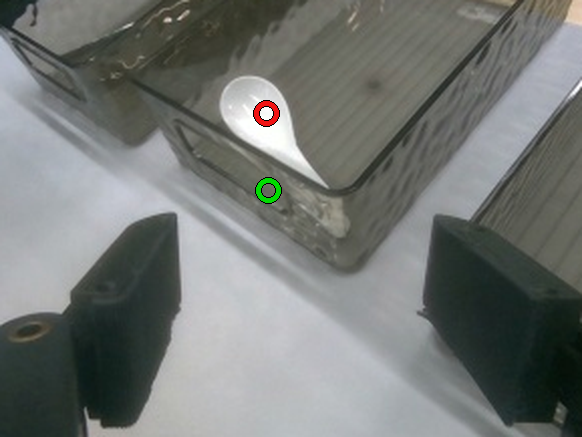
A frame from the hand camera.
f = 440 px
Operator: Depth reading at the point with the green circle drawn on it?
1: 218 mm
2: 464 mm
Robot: 1
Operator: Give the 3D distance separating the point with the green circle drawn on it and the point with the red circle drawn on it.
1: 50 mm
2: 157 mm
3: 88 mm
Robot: 3
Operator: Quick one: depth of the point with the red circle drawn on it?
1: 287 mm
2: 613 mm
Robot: 1
